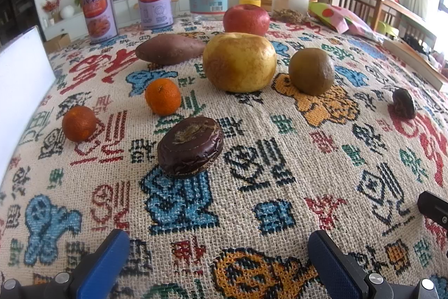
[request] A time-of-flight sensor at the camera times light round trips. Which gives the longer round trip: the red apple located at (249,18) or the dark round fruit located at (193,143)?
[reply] the red apple
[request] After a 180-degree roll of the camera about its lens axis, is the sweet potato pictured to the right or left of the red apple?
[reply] right
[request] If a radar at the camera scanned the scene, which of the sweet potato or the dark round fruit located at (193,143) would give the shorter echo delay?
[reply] the dark round fruit
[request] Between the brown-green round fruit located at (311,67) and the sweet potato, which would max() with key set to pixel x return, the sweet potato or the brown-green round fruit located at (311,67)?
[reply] the brown-green round fruit
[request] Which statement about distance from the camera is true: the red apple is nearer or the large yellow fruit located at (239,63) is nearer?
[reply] the large yellow fruit is nearer
